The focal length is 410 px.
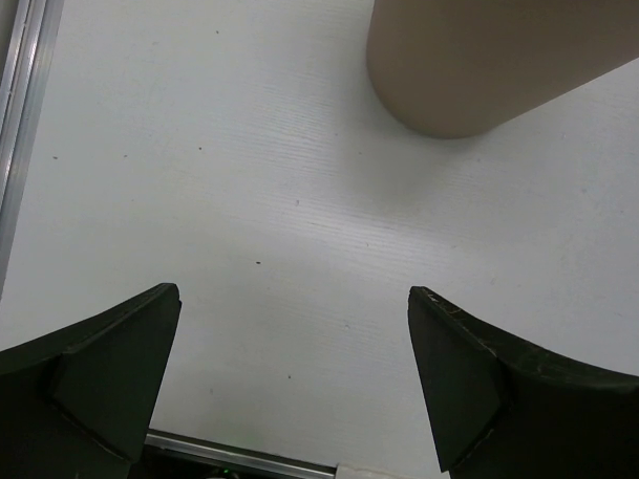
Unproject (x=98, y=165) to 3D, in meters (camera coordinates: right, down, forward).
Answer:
(-0.208, -0.070, 0.380)

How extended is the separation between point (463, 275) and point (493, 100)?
17.4cm

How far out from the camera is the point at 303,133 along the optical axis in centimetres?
38.6

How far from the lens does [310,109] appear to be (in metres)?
0.387

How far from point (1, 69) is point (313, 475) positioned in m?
0.511

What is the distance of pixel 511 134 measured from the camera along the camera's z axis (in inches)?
15.45

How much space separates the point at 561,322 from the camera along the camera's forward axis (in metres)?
0.391

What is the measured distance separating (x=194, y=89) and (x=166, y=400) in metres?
0.294

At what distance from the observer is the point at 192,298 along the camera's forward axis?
0.380 m

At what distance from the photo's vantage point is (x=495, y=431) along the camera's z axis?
0.081 m

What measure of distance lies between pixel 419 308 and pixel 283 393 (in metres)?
0.282

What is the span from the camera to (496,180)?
1.283ft

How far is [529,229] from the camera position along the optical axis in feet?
1.284

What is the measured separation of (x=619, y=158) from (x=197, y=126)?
398 millimetres

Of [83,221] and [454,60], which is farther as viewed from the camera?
[83,221]

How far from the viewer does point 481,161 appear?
0.391m

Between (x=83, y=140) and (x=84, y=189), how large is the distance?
46mm

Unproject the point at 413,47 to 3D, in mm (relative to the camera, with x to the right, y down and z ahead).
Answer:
(59, -119, 259)

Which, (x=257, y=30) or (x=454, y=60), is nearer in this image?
(x=454, y=60)

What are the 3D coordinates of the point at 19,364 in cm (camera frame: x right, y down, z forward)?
(-5.6, 2.3, 7.4)
